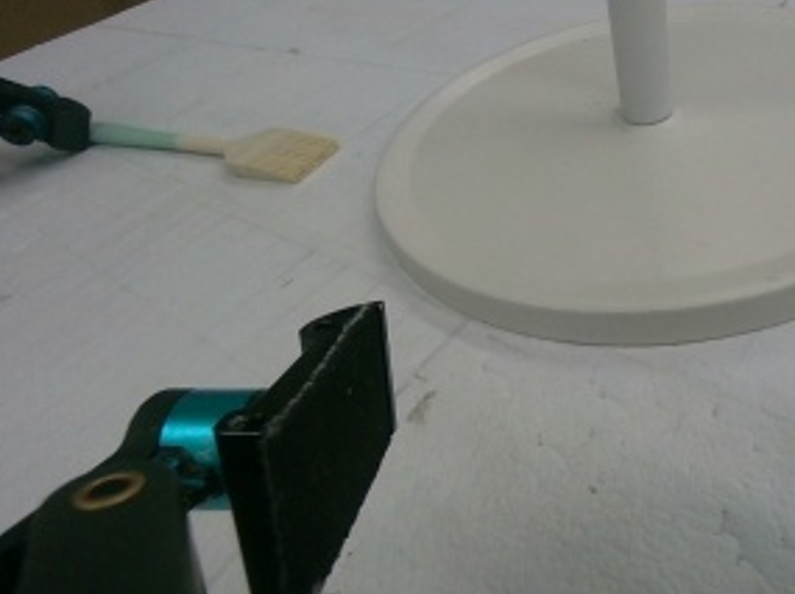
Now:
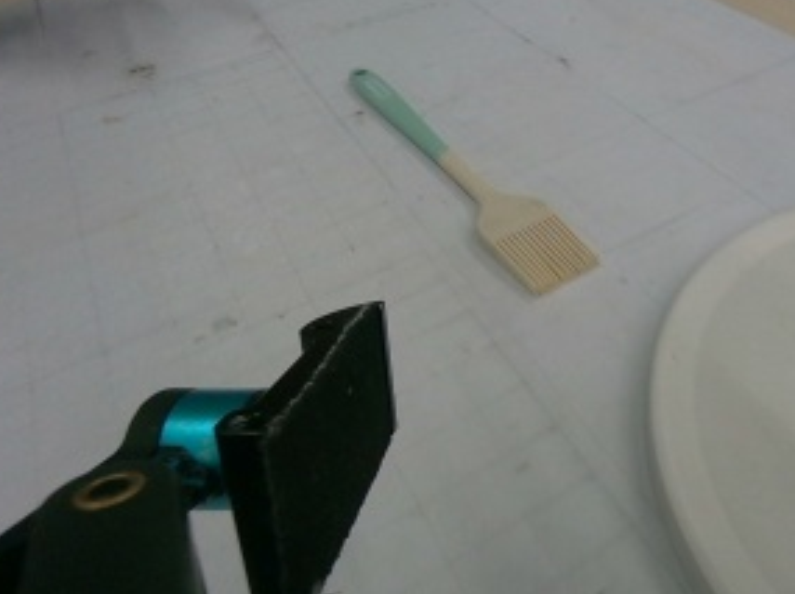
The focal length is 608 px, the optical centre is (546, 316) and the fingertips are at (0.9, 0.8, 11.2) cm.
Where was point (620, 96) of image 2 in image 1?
[344, 55]
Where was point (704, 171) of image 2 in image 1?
[417, 73]
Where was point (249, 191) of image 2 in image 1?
[9, 214]
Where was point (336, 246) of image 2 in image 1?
[102, 220]
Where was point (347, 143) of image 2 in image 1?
[102, 158]
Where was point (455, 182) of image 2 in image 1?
[197, 153]
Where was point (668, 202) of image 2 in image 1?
[389, 98]
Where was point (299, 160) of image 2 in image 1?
[58, 181]
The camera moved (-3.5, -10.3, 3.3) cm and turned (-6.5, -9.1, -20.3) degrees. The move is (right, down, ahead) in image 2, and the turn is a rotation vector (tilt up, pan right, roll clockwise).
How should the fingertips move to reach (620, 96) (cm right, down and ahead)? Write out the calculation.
Same point in image 1: (344, 55)
Lens distortion: small
With the camera's turn undone = (344, 55) rotated by (6.5, 9.1, 20.3) degrees = (553, -61)
Parallax in y = -61 − 96 = -157 px
Pixels from centre = -61 − 316 = -377 px
Depth = (focal length × move down − pixels from centre × move ahead) / parallax = (608 × (-10.3) − (-377) × 3.3) / (-157) = (-6262.4 − (-1244.1)) / (-157) = -5018.3 / (-157) = 32.0 cm
Right of the camera = (x − centre x) × depth / focal length = (620 − 546) × 32.0 / 608 = 3.9 cm
Down from the camera = (y − centre y) × depth / focal length = (96 − 316) × 32.0 / 608 = -11.6 cm
From the fingertips = (right, down, depth) − fingertips = (3.9, -11.6, 32.0) − (0.9, 0.8, 11.2) = (3.0, -12.4, 20.8) cm
Between the fingers? no
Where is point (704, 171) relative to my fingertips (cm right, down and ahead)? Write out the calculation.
Same point in image 1: (417, 73)
Lens distortion: small
With the camera's turn undone = (417, 73) rotated by (6.5, 9.1, 20.3) degrees = (617, -22)
Parallax in y = -22 − 171 = -193 px
Pixels from centre = -22 − 316 = -338 px
Depth = (focal length × move down − pixels from centre × move ahead) / parallax = (608 × (-10.3) − (-338) × 3.3) / (-193) = (-6262.4 − (-1115.4)) / (-193) = -5147 / (-193) = 26.7 cm
Right of the camera = (x − centre x) × depth / focal length = (704 − 546) × 26.7 / 608 = 6.9 cm
Down from the camera = (y − centre y) × depth / focal length = (171 − 316) × 26.7 / 608 = -6.4 cm
From the fingertips = (right, down, depth) − fingertips = (6.9, -6.4, 26.7) − (0.9, 0.8, 11.2) = (6.0, -7.2, 15.5) cm
Between the fingers? no
